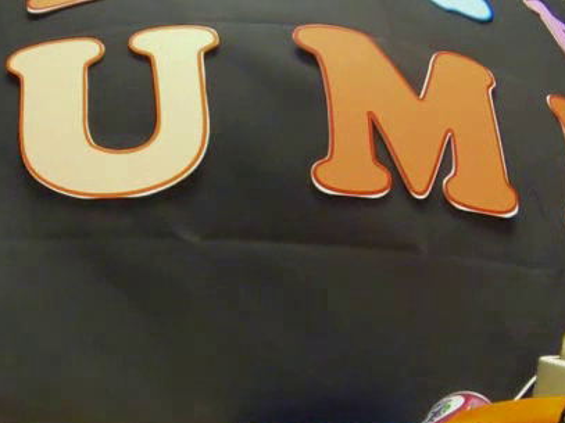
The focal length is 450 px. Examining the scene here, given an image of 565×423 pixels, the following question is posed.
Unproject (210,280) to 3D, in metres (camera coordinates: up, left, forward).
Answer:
(-0.115, 0.105, 0.634)

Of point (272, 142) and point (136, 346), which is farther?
point (272, 142)

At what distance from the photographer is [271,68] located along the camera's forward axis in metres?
0.700

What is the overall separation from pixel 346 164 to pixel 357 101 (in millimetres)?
122

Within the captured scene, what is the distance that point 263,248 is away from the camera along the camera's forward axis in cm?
65.2

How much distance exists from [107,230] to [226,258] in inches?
7.15

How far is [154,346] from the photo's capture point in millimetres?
608

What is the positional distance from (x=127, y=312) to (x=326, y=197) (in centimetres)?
36.0

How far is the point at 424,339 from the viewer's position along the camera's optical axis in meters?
0.675

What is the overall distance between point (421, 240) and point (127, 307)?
47.5cm

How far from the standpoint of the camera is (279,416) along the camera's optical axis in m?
0.630

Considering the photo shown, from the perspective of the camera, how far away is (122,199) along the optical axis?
0.628 meters

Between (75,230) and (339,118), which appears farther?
(339,118)

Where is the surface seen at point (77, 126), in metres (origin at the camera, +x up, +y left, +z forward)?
(0.161, 0.300, 0.636)

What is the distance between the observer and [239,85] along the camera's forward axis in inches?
27.02

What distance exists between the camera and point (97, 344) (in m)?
0.590

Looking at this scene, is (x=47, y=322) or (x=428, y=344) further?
(x=428, y=344)

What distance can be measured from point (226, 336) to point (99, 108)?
1.447 ft

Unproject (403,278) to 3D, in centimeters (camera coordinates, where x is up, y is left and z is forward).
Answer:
(-9.9, -19.4, 67.9)

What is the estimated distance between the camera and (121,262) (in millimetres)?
613

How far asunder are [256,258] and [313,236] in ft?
0.309
